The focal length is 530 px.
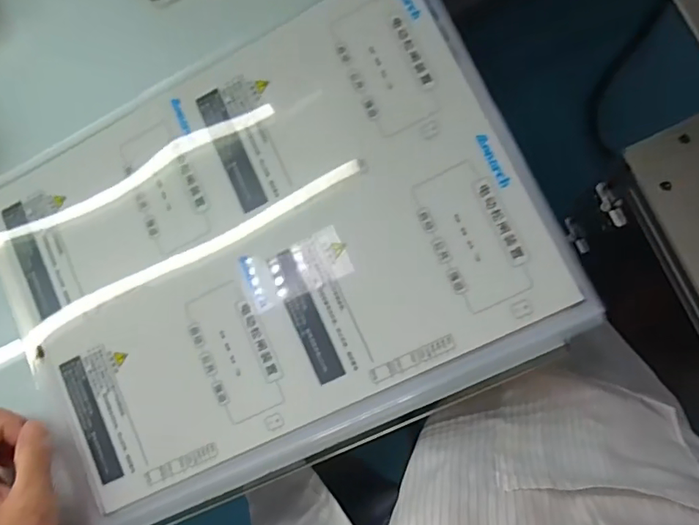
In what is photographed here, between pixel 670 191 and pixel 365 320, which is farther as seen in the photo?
pixel 670 191

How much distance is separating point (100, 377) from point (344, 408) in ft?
0.61

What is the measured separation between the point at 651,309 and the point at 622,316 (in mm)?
59

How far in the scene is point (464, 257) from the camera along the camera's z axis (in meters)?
0.35

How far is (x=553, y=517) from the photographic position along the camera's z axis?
0.28 m

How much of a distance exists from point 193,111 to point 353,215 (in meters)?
0.15

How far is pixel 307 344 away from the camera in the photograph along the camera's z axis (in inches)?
14.14

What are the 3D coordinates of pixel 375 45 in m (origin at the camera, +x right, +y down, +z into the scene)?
(0.017, -0.149, 0.395)

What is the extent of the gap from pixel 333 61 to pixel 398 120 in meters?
0.07

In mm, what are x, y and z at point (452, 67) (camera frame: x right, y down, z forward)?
(69, -130, 383)

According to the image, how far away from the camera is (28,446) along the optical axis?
346 millimetres

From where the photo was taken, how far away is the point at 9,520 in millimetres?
317

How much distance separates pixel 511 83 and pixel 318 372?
777mm

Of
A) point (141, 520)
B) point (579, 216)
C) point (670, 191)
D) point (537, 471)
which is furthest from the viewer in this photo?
point (579, 216)

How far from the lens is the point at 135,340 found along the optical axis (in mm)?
381

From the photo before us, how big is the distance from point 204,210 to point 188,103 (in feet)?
0.28

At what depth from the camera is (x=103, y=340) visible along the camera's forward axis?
0.38 metres

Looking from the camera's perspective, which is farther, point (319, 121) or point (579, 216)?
point (579, 216)

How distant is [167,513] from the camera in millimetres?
359

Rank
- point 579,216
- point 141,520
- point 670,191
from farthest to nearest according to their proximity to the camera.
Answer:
point 579,216
point 670,191
point 141,520

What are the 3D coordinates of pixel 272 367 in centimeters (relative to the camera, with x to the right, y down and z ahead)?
(-5.5, 7.5, 36.0)

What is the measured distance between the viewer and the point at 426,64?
38.7 centimetres

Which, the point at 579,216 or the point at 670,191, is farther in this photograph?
the point at 579,216
